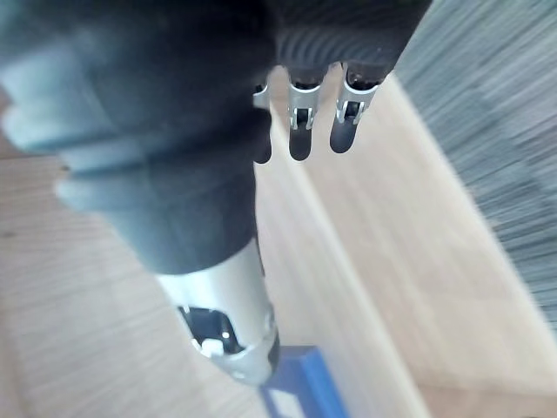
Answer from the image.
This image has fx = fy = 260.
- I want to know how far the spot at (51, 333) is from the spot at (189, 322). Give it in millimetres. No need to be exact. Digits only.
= 541
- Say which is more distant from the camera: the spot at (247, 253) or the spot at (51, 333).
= spot at (51, 333)
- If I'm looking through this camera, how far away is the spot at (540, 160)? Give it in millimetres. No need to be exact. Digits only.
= 485
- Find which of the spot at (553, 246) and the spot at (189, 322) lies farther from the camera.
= spot at (553, 246)
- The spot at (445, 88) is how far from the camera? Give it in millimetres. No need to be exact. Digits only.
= 581
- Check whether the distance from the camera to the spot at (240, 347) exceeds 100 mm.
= No
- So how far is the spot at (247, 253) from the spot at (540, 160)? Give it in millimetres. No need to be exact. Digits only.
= 672
